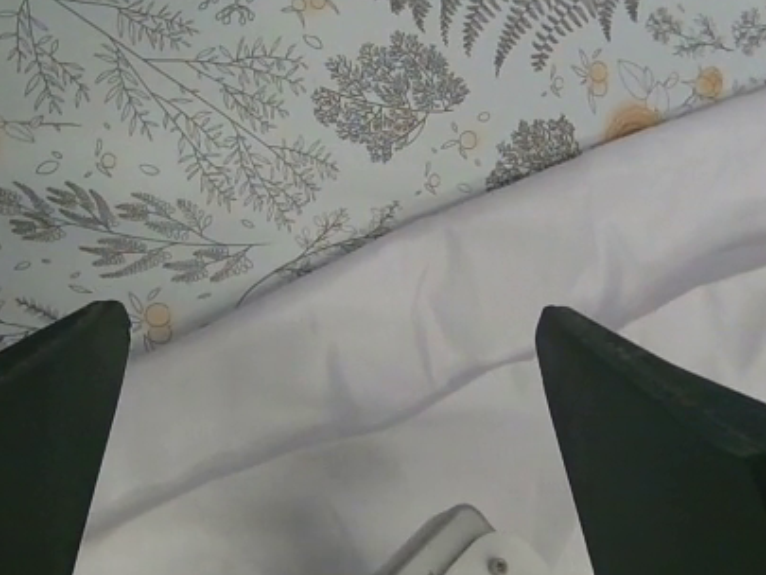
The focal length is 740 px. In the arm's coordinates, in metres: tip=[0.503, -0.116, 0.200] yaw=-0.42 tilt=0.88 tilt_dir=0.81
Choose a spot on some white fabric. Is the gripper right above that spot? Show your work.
White fabric: at (286, 443)
Going straight down, the gripper lands at: (183, 248)
Error right in the picture ≈ 0.045 m
Error up in the picture ≈ -0.092 m
Picture right, in the arm's axes = (cos(yaw), sin(yaw)) = (cos(-0.42), sin(-0.42)) = (0.913, -0.408)
Picture up, in the arm's axes = (-sin(yaw), cos(yaw)) = (0.408, 0.913)
Move = error right · picture right + error up · picture up = 0.045 · (0.913, -0.408) + (-0.092) · (0.408, 0.913) = (0.004, -0.102) m
New position = tip + move = (0.503, -0.116) + (0.004, -0.102) = (0.507, -0.218) m
Length of the move = √(0.004² + (-0.102)²) = 0.102 m
Lined up (within 0.02 m)? 0.102 ≥ 0.02, so no
